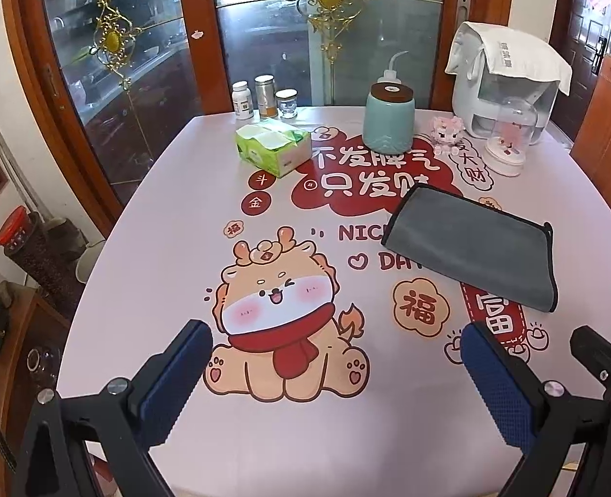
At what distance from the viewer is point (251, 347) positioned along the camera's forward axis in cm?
37.0

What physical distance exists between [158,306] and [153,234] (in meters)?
0.160

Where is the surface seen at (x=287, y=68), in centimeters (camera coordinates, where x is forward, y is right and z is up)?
(73.4, -6.1, 50.4)

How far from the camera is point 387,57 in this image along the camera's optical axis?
0.685m

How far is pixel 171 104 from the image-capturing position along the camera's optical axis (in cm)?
86.5

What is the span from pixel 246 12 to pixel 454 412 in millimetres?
936

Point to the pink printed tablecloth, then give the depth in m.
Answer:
(286, 435), 0.297 m

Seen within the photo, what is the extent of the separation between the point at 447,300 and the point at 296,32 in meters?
0.736

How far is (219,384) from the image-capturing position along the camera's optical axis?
33.9 centimetres

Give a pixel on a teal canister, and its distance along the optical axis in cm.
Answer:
(388, 119), 53.7 cm

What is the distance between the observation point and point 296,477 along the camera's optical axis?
0.861 feet

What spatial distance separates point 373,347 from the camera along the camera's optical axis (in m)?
0.356

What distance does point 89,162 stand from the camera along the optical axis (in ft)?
3.304

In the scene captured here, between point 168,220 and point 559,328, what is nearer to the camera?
point 559,328

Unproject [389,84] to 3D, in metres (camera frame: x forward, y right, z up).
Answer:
(0.543, 0.172, 0.345)

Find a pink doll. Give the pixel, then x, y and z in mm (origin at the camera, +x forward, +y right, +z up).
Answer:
(447, 133), at (561, 303, 248)

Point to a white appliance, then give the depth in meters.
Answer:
(505,80), 0.501 meters

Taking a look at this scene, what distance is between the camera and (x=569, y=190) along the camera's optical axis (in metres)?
0.501

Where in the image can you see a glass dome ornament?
(510,143)

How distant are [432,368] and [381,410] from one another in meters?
0.083

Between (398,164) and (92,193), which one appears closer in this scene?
(398,164)

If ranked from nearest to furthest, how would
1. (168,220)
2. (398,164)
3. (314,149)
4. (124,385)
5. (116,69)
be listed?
(124,385) → (168,220) → (398,164) → (314,149) → (116,69)

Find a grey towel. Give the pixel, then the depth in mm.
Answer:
(476, 245), 425 mm
